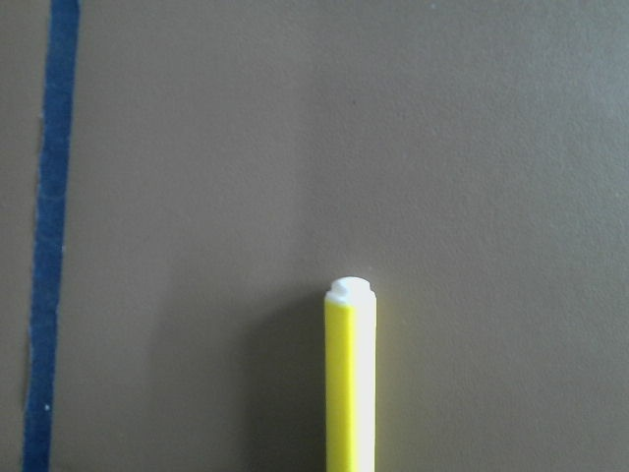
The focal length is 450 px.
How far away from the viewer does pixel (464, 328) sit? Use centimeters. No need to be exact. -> 15cm or so.
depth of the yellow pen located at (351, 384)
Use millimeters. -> About 144mm from the camera.
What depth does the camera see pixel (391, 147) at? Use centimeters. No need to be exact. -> 15cm.
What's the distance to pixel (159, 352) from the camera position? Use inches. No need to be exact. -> I'd estimate 6in.
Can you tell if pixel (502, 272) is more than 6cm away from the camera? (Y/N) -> Y
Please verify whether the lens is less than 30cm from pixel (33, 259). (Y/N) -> Y
